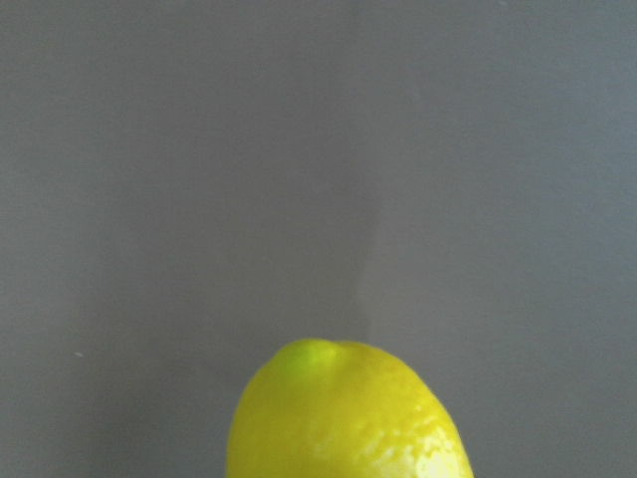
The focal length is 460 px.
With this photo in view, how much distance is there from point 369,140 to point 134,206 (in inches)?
3.25

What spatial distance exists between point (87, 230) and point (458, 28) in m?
0.140

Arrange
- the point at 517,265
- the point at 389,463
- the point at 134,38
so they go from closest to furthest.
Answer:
the point at 389,463 → the point at 134,38 → the point at 517,265

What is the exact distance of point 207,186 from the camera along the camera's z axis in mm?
157

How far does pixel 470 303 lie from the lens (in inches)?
6.93

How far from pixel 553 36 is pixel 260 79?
9.6 centimetres

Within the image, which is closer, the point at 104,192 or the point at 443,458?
the point at 443,458

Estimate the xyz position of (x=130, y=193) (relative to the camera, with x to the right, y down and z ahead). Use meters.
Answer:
(-0.063, -0.016, 0.156)

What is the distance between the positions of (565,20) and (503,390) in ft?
0.453

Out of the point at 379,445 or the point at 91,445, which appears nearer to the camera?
the point at 379,445

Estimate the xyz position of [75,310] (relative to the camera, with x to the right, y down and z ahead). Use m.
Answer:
(-0.088, 0.025, 0.167)

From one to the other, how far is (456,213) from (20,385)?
6.86 inches

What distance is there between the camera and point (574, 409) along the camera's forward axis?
19.4cm

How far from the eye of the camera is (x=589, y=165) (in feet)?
0.535

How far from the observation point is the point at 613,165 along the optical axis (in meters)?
0.163

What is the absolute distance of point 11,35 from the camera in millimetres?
140

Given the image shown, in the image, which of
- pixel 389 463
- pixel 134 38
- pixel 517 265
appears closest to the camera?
pixel 389 463

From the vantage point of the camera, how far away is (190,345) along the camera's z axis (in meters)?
0.173

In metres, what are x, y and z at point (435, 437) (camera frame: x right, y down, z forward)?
(0.029, 0.049, 0.117)

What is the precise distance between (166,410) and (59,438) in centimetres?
4.4

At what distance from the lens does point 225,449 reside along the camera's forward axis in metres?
0.188

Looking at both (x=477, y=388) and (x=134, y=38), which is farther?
(x=477, y=388)

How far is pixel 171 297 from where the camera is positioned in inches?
6.59
